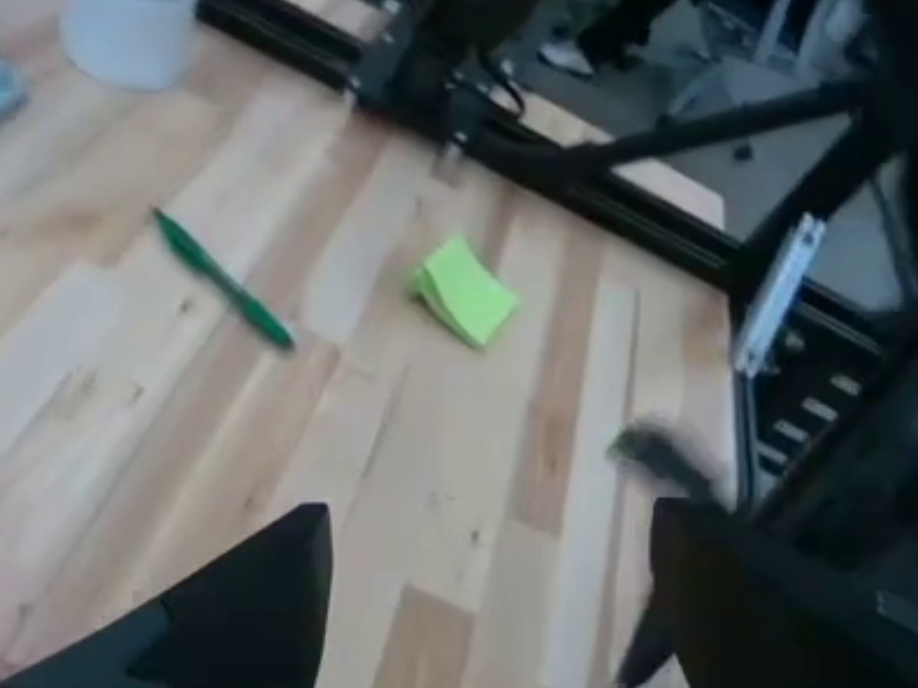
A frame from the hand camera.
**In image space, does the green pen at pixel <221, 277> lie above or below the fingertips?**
In the picture, the green pen at pixel <221, 277> is above the fingertips.

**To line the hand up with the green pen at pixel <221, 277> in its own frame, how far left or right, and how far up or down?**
You'd move 0.144 meters left and 0.038 meters down.

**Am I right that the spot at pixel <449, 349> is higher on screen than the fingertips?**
Yes.

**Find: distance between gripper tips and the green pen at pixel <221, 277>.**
That's about 0.435 meters.

